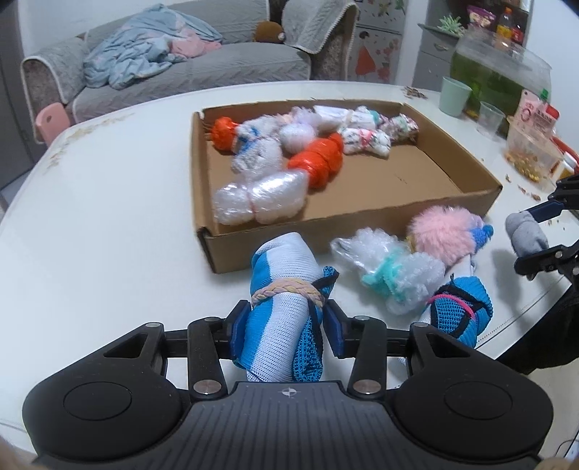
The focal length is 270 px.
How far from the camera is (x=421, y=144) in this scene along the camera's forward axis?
345mm

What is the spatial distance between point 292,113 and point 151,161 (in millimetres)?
189

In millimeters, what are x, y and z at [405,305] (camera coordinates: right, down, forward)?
(72, 41, 155)

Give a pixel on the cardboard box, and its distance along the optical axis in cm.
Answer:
(347, 231), 19.9 cm

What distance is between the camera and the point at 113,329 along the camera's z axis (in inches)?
6.40

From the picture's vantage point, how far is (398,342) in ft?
0.288

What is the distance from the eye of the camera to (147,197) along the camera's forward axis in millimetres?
259

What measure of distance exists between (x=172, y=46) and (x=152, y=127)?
0.948 m

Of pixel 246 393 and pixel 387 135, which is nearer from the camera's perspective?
pixel 246 393

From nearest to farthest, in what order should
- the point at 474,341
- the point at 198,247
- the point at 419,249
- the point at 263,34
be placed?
the point at 474,341 → the point at 419,249 → the point at 198,247 → the point at 263,34

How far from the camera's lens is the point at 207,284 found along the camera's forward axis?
0.196 m

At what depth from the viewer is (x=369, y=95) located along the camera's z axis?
50.1cm

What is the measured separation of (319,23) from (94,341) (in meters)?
1.243

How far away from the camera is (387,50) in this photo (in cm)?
117.8

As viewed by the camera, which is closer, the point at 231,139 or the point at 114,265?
the point at 114,265

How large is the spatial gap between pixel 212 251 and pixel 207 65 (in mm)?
1088

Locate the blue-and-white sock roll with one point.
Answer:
(280, 307)

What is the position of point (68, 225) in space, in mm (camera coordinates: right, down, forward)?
(-247, -16, 227)

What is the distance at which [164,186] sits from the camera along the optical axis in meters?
0.272
